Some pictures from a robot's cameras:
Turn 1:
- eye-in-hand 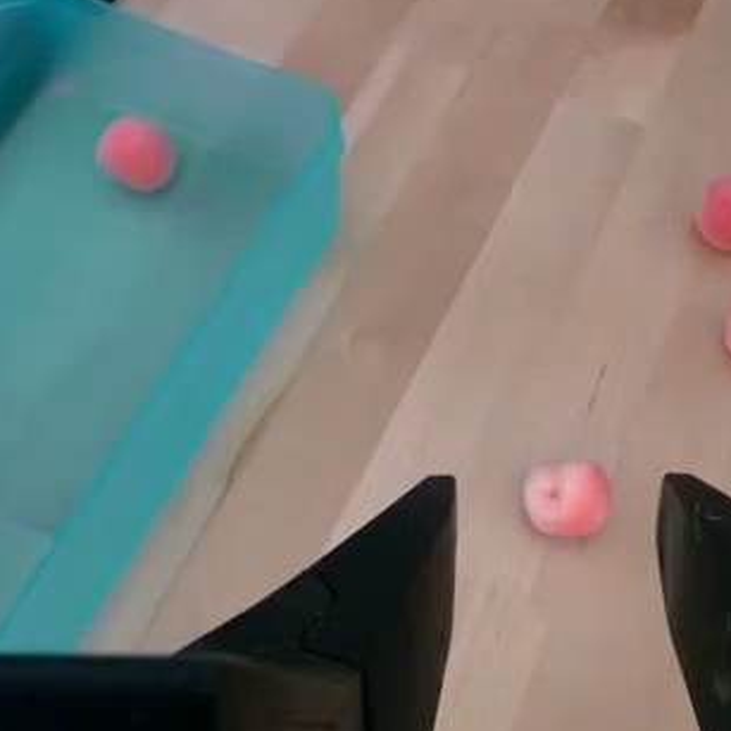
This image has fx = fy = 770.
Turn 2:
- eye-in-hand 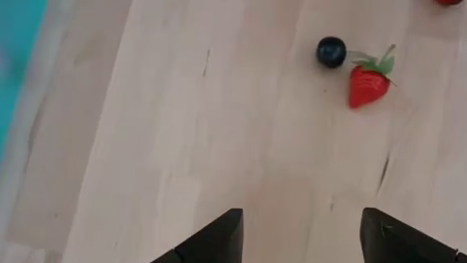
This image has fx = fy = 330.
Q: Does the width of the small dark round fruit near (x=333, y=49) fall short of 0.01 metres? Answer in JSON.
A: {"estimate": false}
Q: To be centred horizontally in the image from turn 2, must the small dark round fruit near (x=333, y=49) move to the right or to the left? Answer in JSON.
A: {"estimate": "left"}
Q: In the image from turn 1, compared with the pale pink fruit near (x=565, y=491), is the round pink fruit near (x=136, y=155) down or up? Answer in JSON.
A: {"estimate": "up"}
